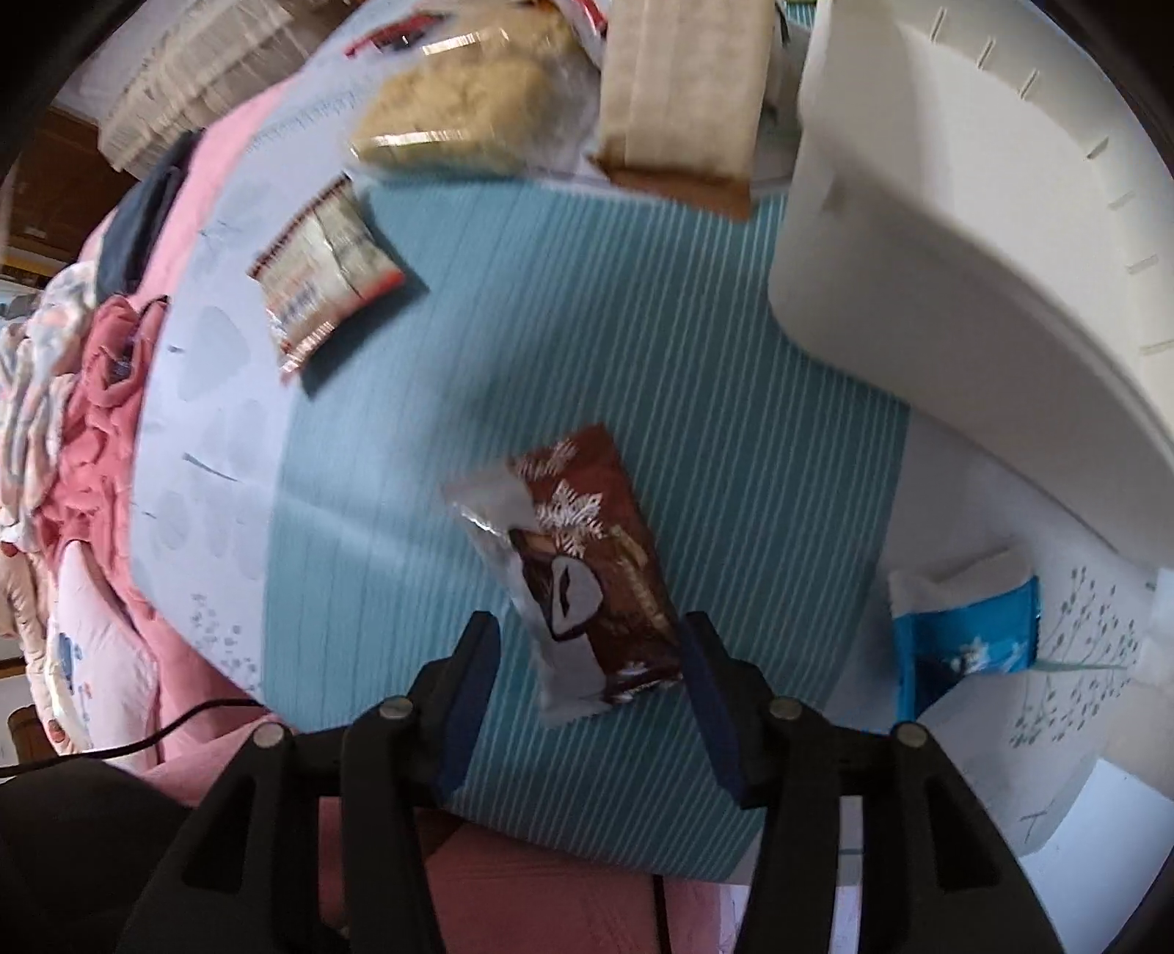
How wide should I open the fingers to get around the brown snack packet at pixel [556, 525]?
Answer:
roughly 4.5 cm
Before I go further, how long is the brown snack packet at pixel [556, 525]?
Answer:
roughly 8.2 cm
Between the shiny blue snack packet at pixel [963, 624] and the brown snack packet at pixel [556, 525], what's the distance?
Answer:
roughly 12.8 cm
